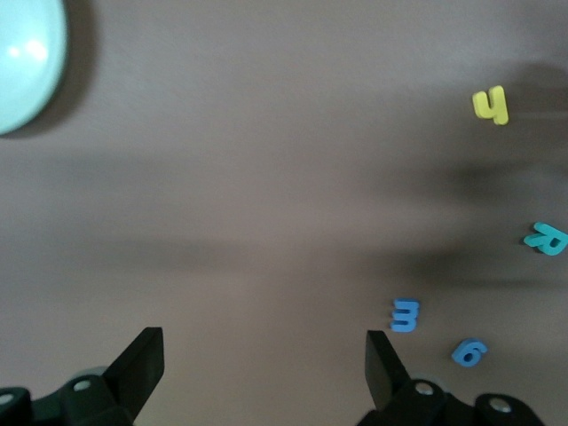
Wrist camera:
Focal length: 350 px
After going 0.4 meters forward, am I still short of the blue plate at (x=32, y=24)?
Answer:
No
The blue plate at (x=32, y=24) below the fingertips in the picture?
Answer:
No.
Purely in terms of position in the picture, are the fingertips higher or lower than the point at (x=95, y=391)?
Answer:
In the picture, the fingertips appear higher than the point at (x=95, y=391).
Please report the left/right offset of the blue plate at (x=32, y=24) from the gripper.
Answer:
8.3 inches to the left or so.
